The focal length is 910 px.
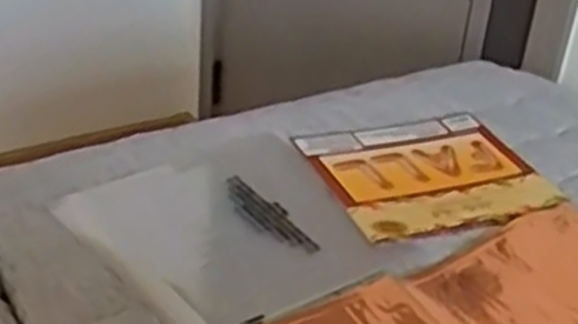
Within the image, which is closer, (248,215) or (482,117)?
(248,215)

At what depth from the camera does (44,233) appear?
0.660 meters

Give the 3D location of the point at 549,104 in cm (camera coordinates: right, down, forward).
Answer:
(26.7, -5.9, 91.1)

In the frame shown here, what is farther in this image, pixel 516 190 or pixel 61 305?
pixel 516 190

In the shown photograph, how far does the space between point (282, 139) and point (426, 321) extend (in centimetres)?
25.7

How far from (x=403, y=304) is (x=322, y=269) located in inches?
2.89

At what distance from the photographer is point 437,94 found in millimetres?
892

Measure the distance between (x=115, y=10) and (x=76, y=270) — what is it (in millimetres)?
1467

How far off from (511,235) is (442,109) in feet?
0.661

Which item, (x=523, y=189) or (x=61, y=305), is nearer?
(x=61, y=305)

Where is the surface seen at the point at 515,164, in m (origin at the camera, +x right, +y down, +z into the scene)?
(0.203, 0.002, 0.801)

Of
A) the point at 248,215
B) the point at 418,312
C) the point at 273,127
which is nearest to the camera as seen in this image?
the point at 418,312

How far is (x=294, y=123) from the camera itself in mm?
825

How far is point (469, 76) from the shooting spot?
93.8cm

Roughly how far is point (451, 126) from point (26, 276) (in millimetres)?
413

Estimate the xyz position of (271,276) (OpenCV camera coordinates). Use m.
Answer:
(-0.012, 0.081, 0.641)

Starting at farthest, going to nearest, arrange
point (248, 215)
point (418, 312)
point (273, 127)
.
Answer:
1. point (273, 127)
2. point (248, 215)
3. point (418, 312)

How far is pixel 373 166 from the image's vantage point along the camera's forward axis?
77.9 cm

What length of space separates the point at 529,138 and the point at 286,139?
235 millimetres

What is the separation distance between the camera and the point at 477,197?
0.752 meters

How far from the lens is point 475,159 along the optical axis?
80.2 centimetres

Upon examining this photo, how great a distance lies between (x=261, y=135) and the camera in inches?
31.29

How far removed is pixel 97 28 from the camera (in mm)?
2013
